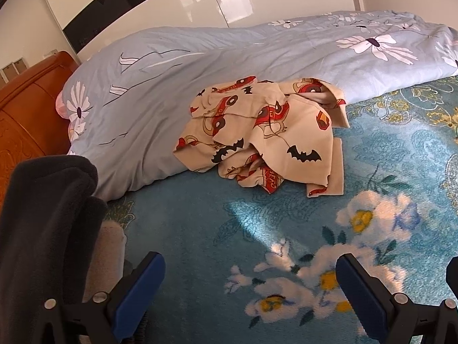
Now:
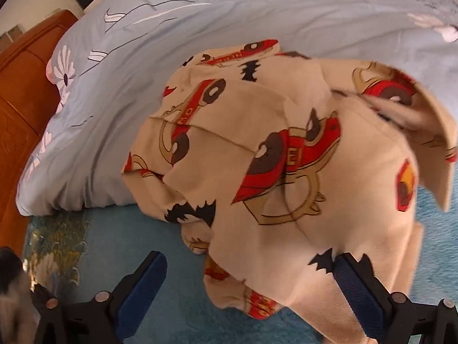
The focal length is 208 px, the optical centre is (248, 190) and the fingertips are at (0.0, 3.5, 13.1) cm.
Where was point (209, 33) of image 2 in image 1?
[211, 74]
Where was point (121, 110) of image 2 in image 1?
[161, 121]
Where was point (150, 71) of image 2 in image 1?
[176, 98]
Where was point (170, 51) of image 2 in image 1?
[186, 86]
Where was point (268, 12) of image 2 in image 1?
[246, 58]
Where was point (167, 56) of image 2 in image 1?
[185, 90]
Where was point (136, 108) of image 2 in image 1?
[172, 120]
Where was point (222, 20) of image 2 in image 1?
[215, 64]
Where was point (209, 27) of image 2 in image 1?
[207, 69]
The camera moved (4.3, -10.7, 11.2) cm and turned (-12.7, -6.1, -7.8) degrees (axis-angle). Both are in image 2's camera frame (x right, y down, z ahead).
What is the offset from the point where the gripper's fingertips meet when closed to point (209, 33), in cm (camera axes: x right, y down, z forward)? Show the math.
In image 1: (211, 74)
Lens distortion: too large to triangulate
Depth by eye ≈ 18.5 cm
Right of the camera ≈ -4.5 cm
Down from the camera ≈ -18.2 cm
Offset = (right, down, depth) - fingertips = (-4.5, -18.2, 18.5) - (0.0, 3.5, 13.1) = (-4.5, -21.7, 5.4) cm
Is that point where the fingertips would close? no
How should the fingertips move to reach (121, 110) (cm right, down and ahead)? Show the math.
In image 1: (161, 121)
Lens distortion: too large to triangulate
Depth by eye ≈ 19.1 cm
Right of the camera ≈ -14.5 cm
Down from the camera ≈ -9.2 cm
Offset = (right, down, depth) - fingertips = (-14.5, -9.2, 19.1) - (0.0, 3.5, 13.1) = (-14.5, -12.7, 6.0) cm
Is that point where the fingertips would close? no
